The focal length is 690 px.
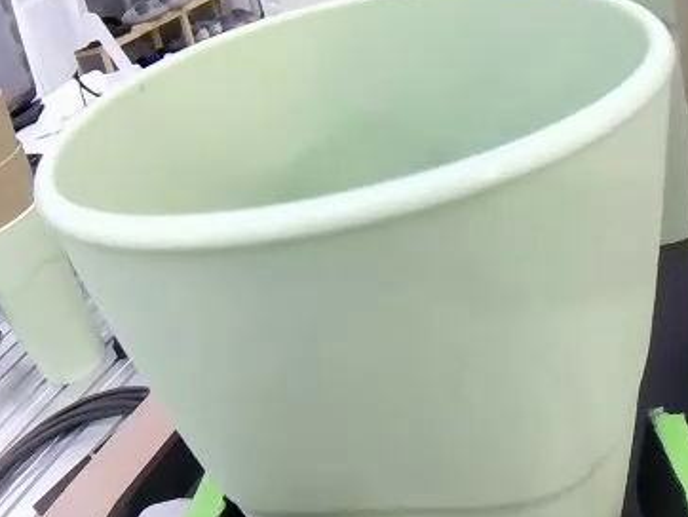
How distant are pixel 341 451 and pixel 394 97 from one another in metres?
0.069

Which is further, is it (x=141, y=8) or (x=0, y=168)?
(x=141, y=8)

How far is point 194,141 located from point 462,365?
0.213 feet

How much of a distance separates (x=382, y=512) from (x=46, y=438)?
0.502 metres

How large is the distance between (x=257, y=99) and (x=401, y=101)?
26 millimetres

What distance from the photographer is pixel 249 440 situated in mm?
80

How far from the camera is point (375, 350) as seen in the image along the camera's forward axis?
6.5 centimetres

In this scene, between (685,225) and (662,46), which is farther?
(685,225)

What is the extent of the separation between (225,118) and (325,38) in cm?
2.2

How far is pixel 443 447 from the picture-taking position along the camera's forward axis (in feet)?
0.246

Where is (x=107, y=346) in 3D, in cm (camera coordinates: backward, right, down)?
(-60.0, -21.6, 8.0)

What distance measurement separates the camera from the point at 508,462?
0.079 metres

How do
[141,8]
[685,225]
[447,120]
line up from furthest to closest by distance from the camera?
[141,8] > [685,225] > [447,120]

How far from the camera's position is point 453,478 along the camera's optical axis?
0.258ft

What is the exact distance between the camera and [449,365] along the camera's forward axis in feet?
0.219

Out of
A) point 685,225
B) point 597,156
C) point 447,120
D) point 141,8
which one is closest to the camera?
point 597,156

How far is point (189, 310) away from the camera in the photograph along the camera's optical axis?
6.7 cm

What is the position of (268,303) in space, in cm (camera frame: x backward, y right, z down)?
(-6.3, -0.7, 0.4)

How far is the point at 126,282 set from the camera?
0.069m

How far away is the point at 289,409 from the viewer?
7.3 cm

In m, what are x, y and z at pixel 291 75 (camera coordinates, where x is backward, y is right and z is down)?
(-0.118, -0.010, -0.032)

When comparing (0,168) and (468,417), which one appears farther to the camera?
(0,168)
